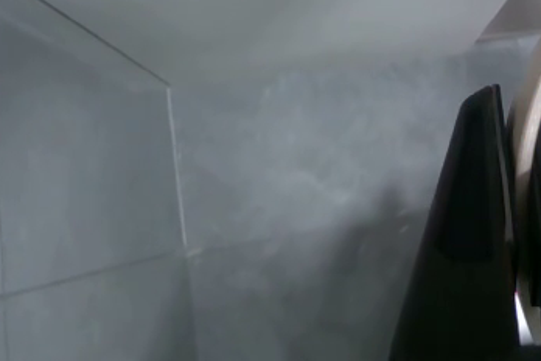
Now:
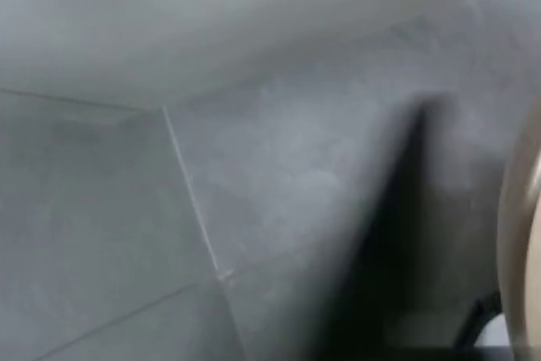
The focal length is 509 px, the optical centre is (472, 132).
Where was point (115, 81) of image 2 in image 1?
[173, 55]
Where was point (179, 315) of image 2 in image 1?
[158, 279]
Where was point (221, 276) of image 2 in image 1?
[188, 253]
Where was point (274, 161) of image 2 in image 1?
[263, 155]
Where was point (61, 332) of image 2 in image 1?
[92, 262]
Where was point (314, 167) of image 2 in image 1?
[299, 168]
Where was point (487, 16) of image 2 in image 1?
[470, 70]
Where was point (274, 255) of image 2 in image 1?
[244, 242]
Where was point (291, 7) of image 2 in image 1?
[346, 28]
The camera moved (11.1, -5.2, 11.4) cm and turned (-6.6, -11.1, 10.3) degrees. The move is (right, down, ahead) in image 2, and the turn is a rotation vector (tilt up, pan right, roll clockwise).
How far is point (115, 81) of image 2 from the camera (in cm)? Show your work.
Same point in image 1: (173, 55)
Lens distortion: small
With the camera's turn undone = (173, 55) rotated by (6.6, 11.1, -10.3) degrees = (276, 47)
Parallax in x = 276 - 115 = 161 px
Pixels from centre = 276 - 472 = -196 px
Depth = (focal length * move right - pixels from centre * move ahead) / parallax = (509 * 11.1 - (-196) * 11.4) / 161 = (5649.9 - (-2234.4)) / 161 = 7884.3 / 161 = 49.0 cm
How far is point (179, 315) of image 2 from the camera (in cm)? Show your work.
Same point in image 1: (158, 279)
Lens distortion: small
With the camera's turn undone = (158, 279) rotated by (6.6, 11.1, -10.3) degrees = (309, 247)
Parallax in x = 309 - 179 = 130 px
Pixels from centre = 309 - 472 = -163 px
Depth = (focal length * move right - pixels from centre * move ahead) / parallax = (509 * 11.1 - (-163) * 11.4) / 130 = (5649.9 - (-1858.2)) / 130 = 7508.1 / 130 = 57.8 cm
